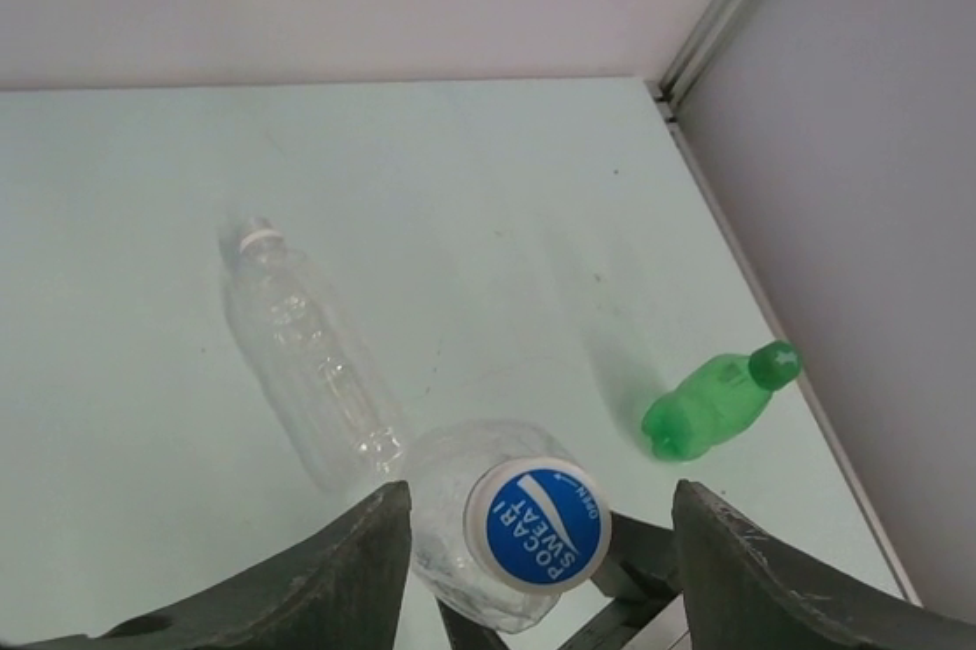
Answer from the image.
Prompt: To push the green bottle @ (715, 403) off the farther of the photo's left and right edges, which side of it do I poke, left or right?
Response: right

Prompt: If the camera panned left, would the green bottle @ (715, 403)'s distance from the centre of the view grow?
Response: yes

